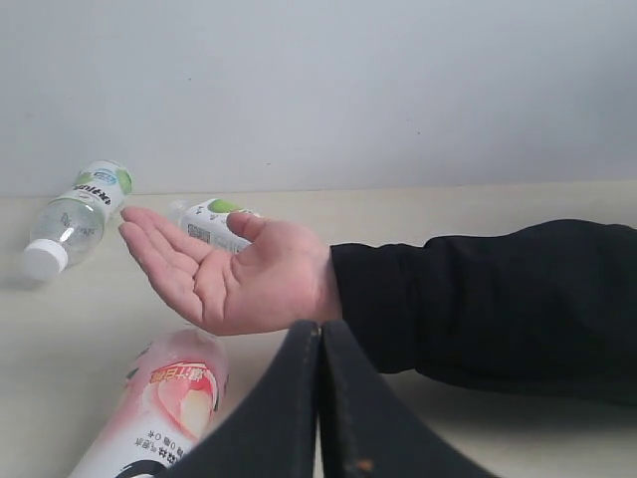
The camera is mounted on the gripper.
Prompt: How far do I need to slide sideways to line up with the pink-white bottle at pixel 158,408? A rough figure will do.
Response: 0.09 m left

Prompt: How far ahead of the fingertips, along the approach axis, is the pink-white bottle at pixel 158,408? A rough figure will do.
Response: 0.14 m

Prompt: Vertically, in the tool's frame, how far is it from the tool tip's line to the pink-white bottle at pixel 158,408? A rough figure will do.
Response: 0.14 m down

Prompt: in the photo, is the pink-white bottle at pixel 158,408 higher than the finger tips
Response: no

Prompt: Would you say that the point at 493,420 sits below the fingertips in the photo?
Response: yes

